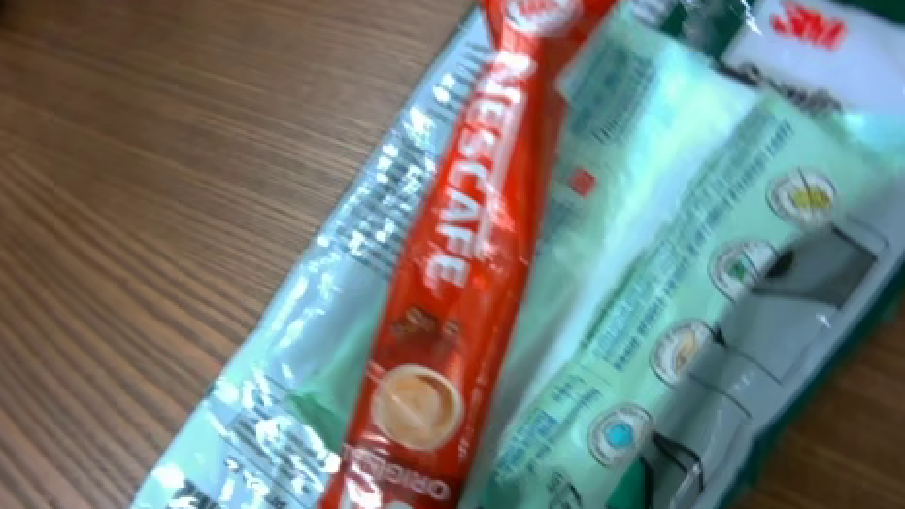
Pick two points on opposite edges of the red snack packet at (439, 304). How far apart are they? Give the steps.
Actual size: about 2.6 cm
Opposite edges: (391, 289), (511, 328)
Size in pixels = sqrt((511 - 391)^2 + (328 - 289)^2) = 126 px
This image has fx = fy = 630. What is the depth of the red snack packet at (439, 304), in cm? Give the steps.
Distance = focal length * actual size / size in pixels = 630 * 2.6 / 126 = 13.0 cm
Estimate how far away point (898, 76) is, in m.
0.140
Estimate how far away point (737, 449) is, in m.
0.138
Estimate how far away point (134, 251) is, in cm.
22.6
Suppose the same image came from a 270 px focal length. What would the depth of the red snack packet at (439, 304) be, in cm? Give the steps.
Distance = focal length * actual size / size in pixels = 270 * 2.6 / 126 = 5.6 cm
